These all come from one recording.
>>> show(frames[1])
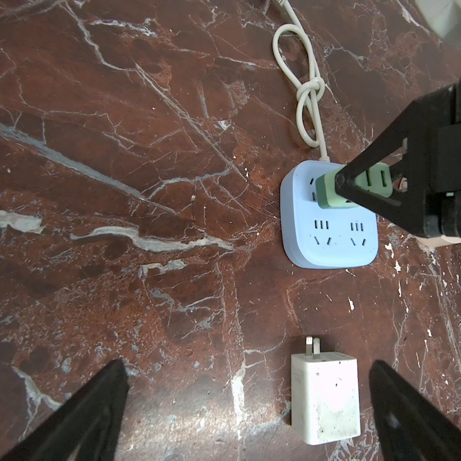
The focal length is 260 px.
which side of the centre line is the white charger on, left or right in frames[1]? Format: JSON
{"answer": "right"}
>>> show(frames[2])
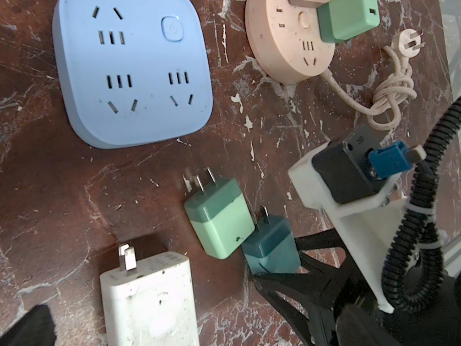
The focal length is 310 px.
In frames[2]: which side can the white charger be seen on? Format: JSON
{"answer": "left"}
